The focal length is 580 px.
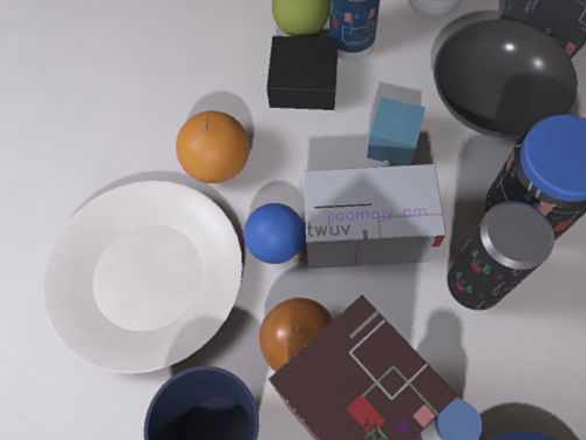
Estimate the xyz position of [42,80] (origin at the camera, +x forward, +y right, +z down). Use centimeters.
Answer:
(65.1, -28.0, -15.6)

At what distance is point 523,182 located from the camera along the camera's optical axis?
0.469 metres

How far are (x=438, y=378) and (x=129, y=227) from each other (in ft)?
1.202

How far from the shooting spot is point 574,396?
498 millimetres

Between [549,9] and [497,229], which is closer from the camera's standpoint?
[497,229]

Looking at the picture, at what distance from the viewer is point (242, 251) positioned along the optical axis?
1.846 ft

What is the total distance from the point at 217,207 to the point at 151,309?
0.112 meters

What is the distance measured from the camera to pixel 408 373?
0.305 m

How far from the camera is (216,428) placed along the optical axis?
19.66 inches

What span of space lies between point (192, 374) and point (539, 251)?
275 mm

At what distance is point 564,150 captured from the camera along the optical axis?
1.499 ft

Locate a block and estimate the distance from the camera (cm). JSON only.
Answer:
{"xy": [395, 132], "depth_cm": 55.3}

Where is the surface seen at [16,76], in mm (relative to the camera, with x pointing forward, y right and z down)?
(654, -310, -161)

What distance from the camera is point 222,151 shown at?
53.8 centimetres

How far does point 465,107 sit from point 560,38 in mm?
124

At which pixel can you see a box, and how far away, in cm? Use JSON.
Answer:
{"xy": [302, 73], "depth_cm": 59.4}

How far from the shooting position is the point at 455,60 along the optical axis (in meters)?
0.616
